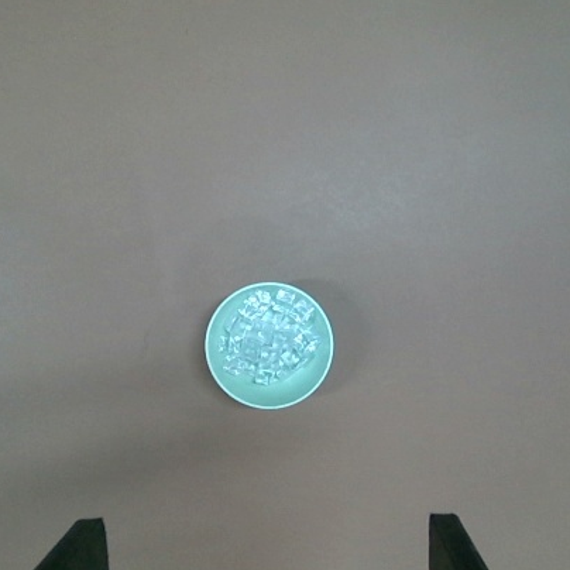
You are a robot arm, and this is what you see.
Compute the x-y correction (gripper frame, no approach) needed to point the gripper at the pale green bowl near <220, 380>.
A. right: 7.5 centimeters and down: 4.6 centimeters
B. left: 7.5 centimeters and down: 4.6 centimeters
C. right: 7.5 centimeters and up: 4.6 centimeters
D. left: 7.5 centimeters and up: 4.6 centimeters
B.
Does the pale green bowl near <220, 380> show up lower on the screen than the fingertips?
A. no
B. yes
A.
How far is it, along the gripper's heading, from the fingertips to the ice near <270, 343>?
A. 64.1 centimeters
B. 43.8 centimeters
B.
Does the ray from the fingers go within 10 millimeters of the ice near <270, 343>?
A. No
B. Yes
A.
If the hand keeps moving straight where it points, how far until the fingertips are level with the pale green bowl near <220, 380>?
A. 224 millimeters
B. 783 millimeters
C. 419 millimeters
C.
